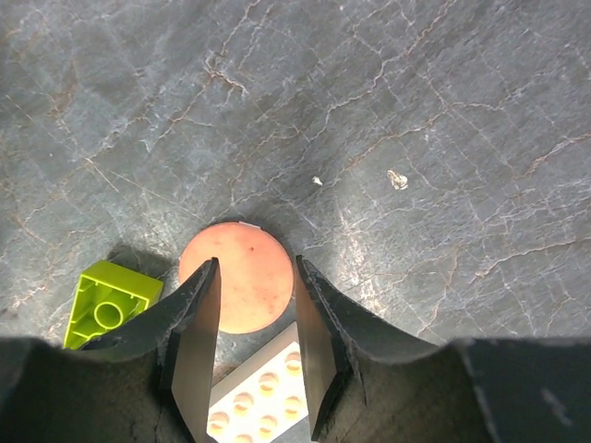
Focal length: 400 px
* **the spot at column 575, row 55 camera distance:** 164 mm
* **the spot at column 315, row 229 vs the round pink disc near column 239, row 276 nearer:** the round pink disc near column 239, row 276
* **the spot at column 170, row 418 vs the lime brick near column 108, row 304 closest:** the spot at column 170, row 418
* **Distance (the round pink disc near column 239, row 276, the white studded block near column 264, row 393):** 61 mm
* **lens-to-spot at column 277, row 55 distance:** 163 mm
* **deeper object, the spot at column 163, row 83 vs the spot at column 426, row 361:** the spot at column 163, row 83
